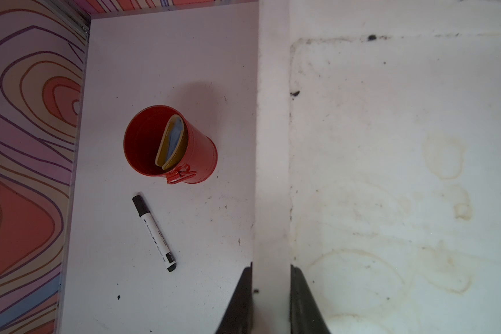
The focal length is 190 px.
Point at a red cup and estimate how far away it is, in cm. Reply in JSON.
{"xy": [194, 168], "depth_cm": 29.7}
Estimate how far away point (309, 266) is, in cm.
12.3
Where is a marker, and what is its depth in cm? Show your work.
Pixel: (143, 210)
Edge pixels: (135, 196), (173, 269)
Size in the image = sqrt((173 - 135)**2 + (269 - 196)**2) = 82 px
Physical size ~ 14.7 cm
Depth = focal length * physical size / size in the image = 190 * 14.7 / 82 = 34.1 cm
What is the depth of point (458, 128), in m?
0.123
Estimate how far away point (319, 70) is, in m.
0.132
